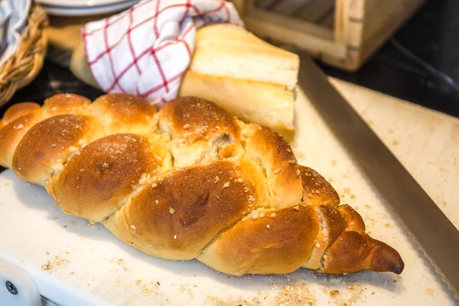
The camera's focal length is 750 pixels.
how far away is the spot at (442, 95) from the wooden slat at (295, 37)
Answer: My estimate is 161mm.
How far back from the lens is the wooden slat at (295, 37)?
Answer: Depth: 785mm.
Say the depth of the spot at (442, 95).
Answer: Maybe 765mm.
